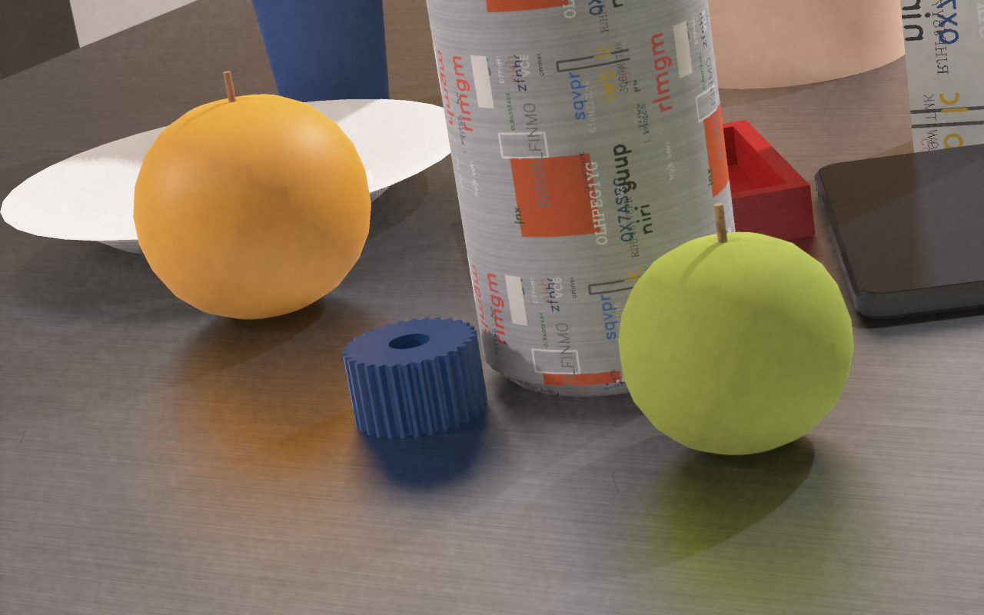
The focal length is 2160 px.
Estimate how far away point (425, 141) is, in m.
0.881
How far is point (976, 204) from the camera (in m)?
0.713
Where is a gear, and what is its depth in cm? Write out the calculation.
Position in the image: (415, 377)
Endpoints: (349, 389), (481, 366)
Apparent size = sqrt((481 - 349)^2 + (389 - 366)^2) = 134 px
True size: about 3.9 cm
Depth = focal length * true size / apparent size = 2160 * 3.9 / 134 = 62.9 cm
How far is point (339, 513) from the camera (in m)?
0.574
